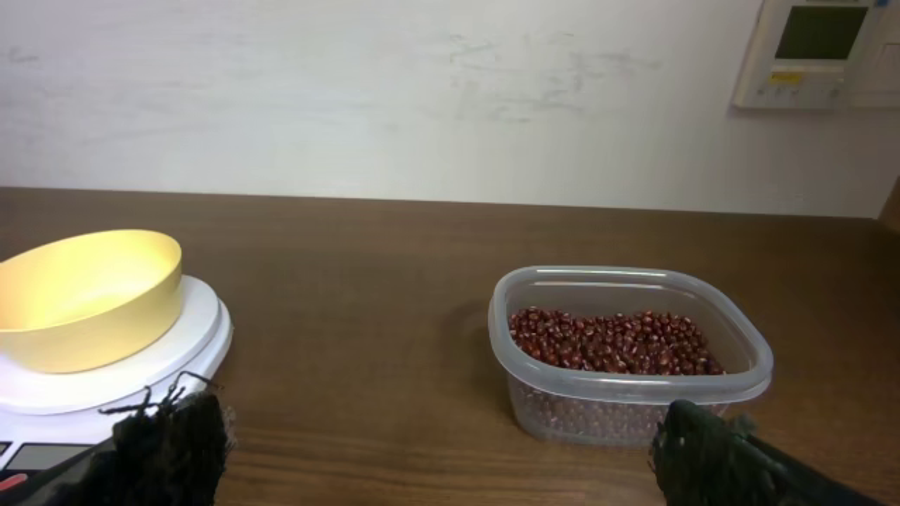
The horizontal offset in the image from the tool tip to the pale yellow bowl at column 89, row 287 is 27.2 cm left.
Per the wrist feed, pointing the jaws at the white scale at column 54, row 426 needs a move down.
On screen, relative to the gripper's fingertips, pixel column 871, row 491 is lower.
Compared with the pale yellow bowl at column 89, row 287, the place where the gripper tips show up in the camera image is lower.
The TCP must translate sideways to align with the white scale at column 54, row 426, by 23.1 cm left.
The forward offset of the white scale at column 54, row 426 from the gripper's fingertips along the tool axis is 12.6 cm.
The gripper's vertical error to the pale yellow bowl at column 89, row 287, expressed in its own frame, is 9.5 cm down.
